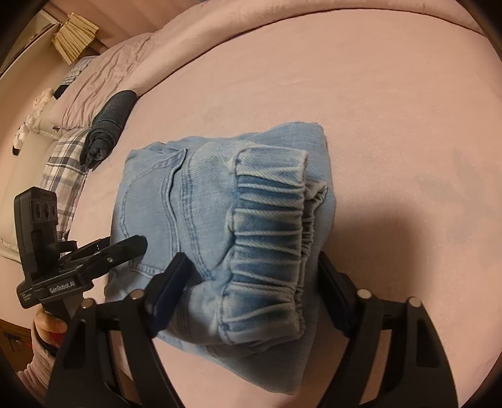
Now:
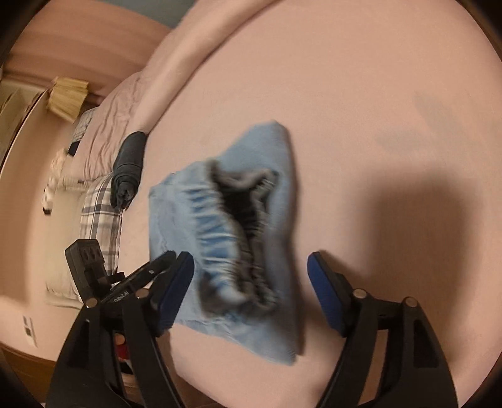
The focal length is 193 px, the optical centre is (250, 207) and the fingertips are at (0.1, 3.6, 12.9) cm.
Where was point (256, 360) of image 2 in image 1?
[235, 382]
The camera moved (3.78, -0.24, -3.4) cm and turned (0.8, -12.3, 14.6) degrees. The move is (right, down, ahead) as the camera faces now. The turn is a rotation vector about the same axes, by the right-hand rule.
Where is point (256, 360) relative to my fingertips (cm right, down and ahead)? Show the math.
Match in image 1: (235, 382)
Lens distortion: too large to triangulate
Estimated depth ≈ 13.0 cm
Right of the camera ≈ 0.5 cm
Down from the camera ≈ 13.5 cm
Offset = (right, down, depth) - fingertips = (0.5, 13.5, 13.0) - (0.1, 3.6, 12.9) = (0.4, 9.9, 0.1) cm
Would closing now pinch that exact spot? no
